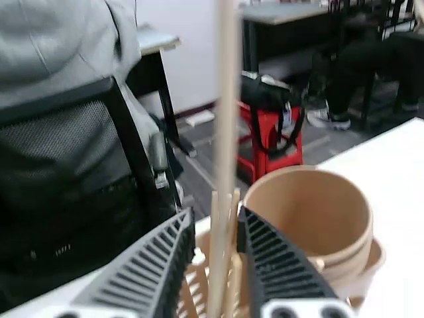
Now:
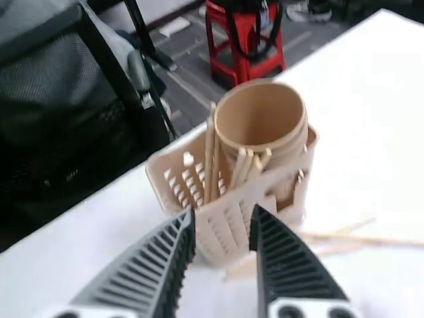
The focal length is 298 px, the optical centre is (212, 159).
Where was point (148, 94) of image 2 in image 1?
[163, 174]
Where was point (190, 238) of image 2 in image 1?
on the gripper
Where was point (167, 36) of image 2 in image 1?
[192, 125]
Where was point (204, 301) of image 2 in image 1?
out of view
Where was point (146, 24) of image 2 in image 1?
[175, 113]
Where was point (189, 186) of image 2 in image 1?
[192, 295]
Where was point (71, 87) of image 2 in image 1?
[86, 156]
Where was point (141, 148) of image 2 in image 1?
[145, 230]
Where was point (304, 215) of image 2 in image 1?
out of view
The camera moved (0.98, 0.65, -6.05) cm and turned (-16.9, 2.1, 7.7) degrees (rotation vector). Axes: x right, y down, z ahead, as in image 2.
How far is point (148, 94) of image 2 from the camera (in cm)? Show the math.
Match in image 1: (163, 174)
Lens distortion: small
Without the rotation = (163, 174) rotated by (16.9, -2.1, -7.7) degrees = (147, 92)
Parallax in y = 92 - 94 = -2 px, too small to triangulate
Depth by eye ~ 78.8 cm
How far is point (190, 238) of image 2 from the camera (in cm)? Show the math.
Match in image 1: it moves with the camera, so can't triangulate
Depth by eye ~ 12.1 cm
